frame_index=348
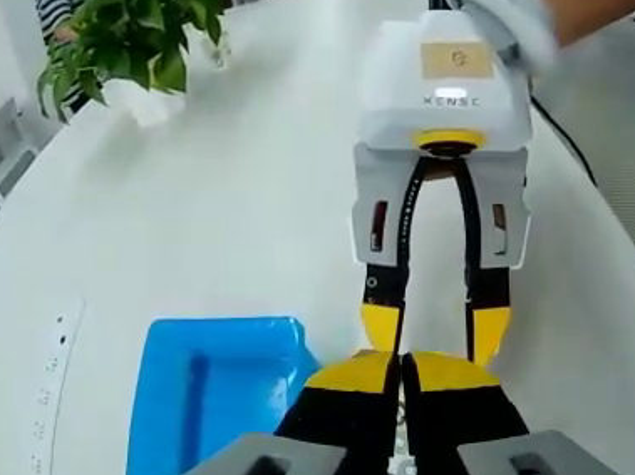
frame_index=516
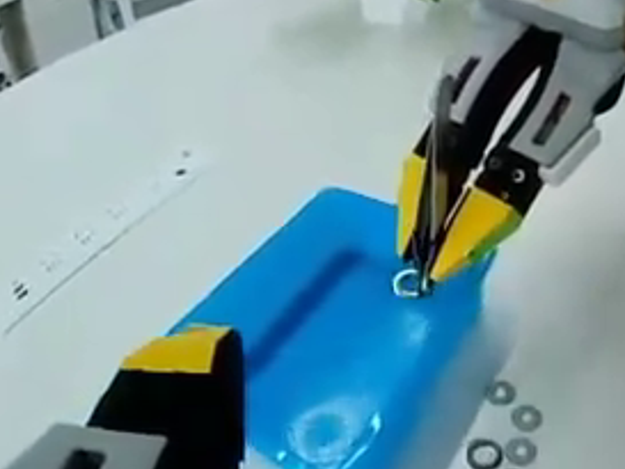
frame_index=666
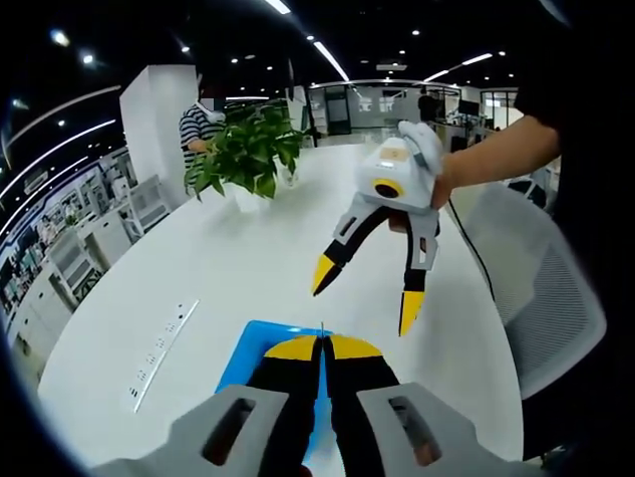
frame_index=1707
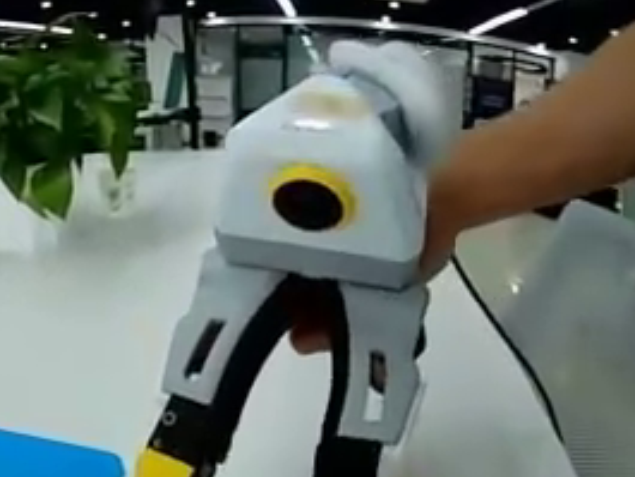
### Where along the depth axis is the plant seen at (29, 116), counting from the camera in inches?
20.8 inches

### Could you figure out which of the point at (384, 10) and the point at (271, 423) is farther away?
the point at (384, 10)

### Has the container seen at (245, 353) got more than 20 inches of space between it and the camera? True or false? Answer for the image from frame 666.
false

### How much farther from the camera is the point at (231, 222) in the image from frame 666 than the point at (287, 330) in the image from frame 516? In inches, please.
14.5 inches

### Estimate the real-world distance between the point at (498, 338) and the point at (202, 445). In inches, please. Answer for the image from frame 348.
8.6 inches

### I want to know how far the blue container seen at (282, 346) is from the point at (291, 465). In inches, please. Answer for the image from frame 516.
4.1 inches

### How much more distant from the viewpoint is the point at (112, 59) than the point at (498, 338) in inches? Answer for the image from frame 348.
10.9 inches

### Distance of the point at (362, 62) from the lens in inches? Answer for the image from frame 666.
148.5 inches

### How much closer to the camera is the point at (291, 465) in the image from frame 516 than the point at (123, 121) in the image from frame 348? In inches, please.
20.0 inches

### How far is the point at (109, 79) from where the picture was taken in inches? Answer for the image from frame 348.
19.7 inches

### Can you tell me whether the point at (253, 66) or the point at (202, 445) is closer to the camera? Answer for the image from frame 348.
the point at (202, 445)

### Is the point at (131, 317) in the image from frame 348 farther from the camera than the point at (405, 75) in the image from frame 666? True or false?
false

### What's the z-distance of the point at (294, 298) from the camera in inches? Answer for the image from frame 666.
14.4 inches

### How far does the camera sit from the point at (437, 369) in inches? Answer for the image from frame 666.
8.3 inches

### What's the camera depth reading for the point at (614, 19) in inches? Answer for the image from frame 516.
5.7 inches

